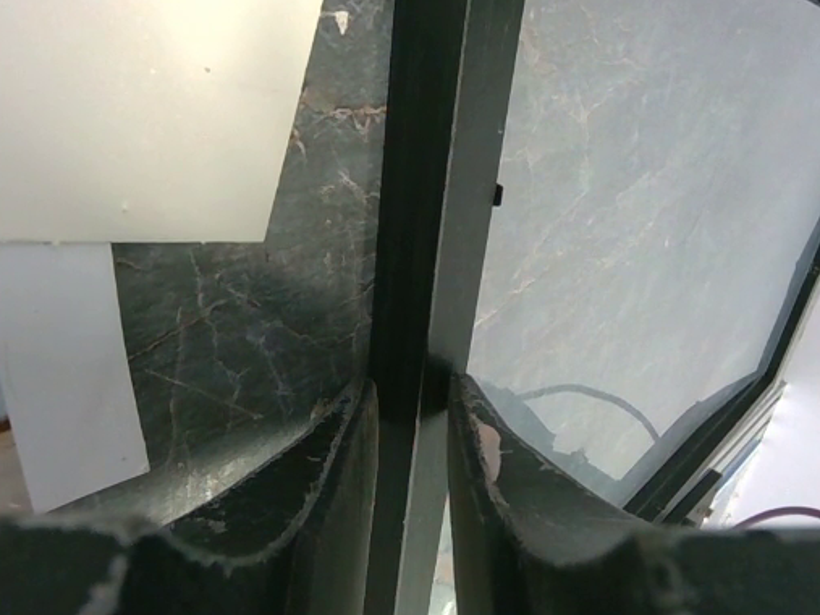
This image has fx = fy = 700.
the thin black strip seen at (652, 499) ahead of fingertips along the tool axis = 9.4cm.
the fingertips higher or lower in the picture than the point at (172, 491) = Higher.
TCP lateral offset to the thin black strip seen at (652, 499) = 14.7cm right.
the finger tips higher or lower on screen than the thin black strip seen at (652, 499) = Higher.
